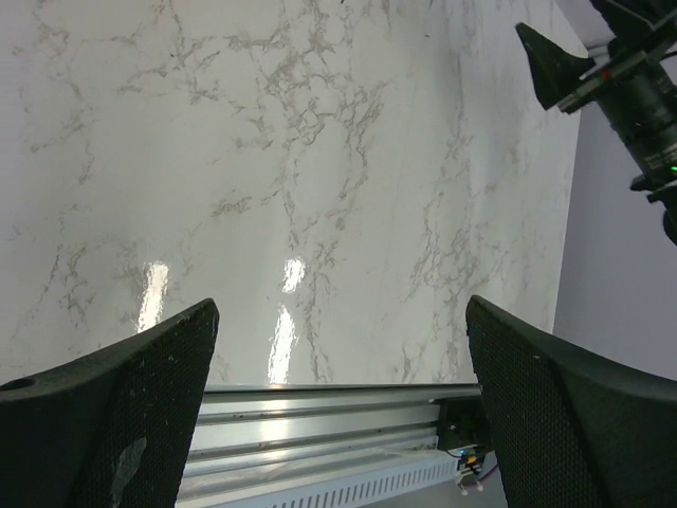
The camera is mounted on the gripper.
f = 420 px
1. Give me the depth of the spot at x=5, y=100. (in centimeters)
25.1 cm
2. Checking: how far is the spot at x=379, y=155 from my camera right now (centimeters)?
46.8 cm
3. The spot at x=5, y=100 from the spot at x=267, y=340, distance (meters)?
0.257 m
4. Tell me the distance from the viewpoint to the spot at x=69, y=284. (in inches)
10.9 in
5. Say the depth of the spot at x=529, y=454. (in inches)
3.9 in
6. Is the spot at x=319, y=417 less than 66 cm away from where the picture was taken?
yes
